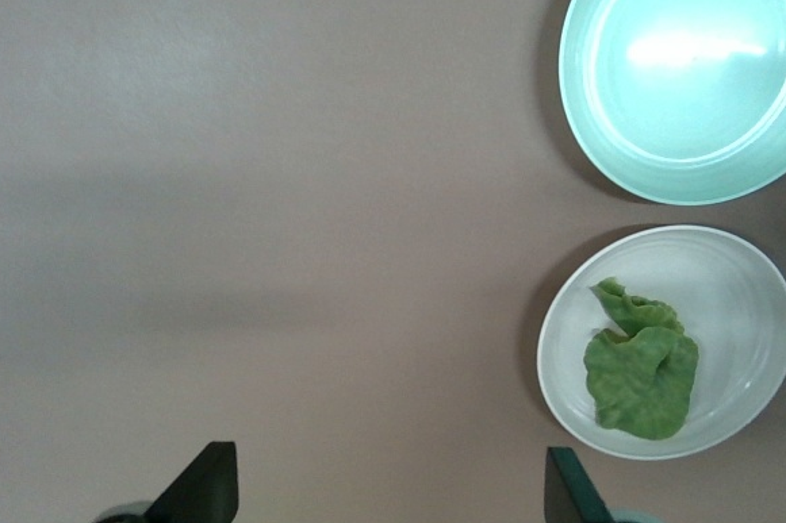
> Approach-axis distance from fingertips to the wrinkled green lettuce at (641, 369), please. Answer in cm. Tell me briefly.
The wrinkled green lettuce at (641, 369): 23.4 centimeters.
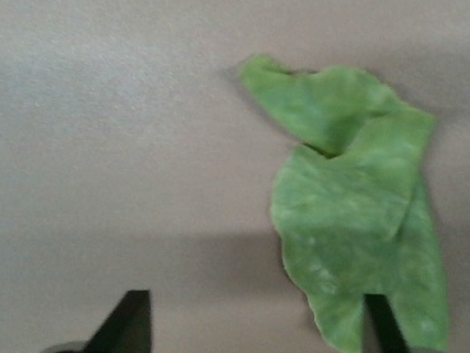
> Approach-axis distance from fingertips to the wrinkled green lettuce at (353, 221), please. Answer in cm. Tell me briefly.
The wrinkled green lettuce at (353, 221): 5.4 centimeters.
